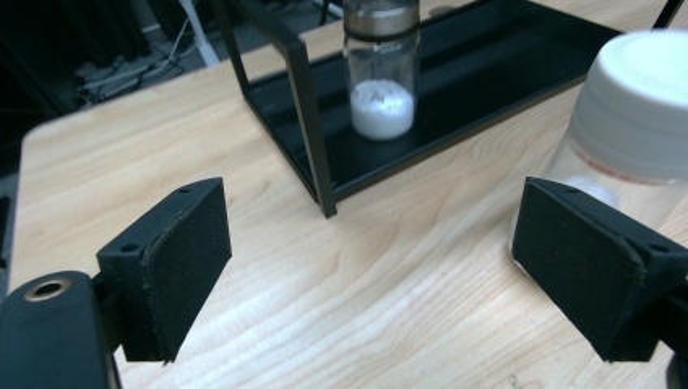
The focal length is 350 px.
[INFO] lens-to-small jar seen at (382, 68) distance: 252 millimetres
[INFO] point (424, 174) ↔ the rack shelf seen at (453, 98) distance: 86 millimetres
[INFO] the rack shelf seen at (453, 98) z-depth: 312 millimetres
